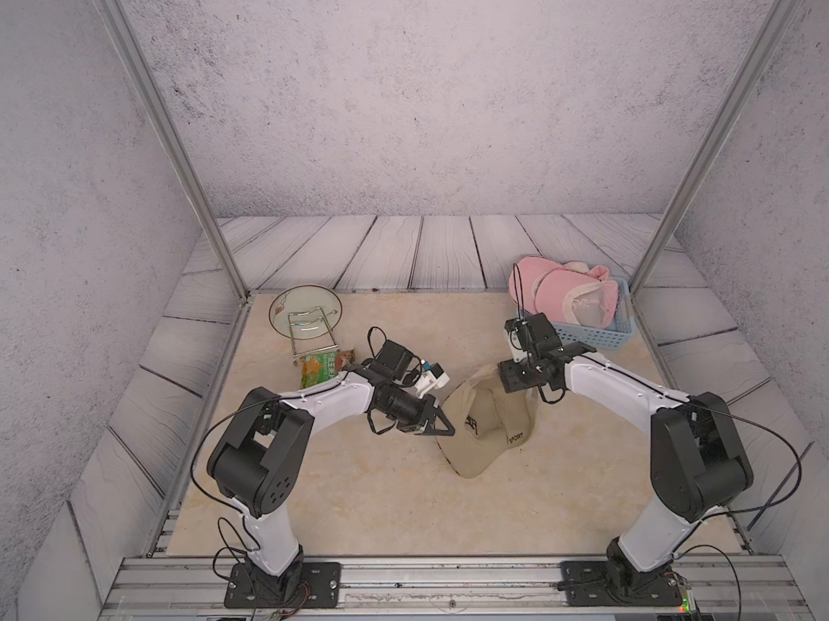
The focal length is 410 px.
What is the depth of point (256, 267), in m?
1.204
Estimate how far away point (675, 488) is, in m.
0.484
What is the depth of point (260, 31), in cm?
77.6
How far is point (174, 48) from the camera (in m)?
0.790
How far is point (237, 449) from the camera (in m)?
0.496
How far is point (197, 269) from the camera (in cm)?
104.0
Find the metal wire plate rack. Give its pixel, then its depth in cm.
(296, 353), 105.9 cm
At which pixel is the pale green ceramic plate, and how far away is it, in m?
(305, 311), 1.011 m
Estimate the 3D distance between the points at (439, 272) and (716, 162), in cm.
70.6
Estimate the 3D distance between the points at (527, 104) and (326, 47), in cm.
42.0
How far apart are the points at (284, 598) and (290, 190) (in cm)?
85.7
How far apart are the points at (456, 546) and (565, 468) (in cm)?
28.8
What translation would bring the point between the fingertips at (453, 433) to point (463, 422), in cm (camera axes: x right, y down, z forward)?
2.3, -1.4, 3.0
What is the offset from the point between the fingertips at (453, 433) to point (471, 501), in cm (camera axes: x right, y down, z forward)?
3.9, 14.4, 1.6
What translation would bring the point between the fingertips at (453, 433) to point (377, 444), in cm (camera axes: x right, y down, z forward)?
-16.2, 5.1, 9.2
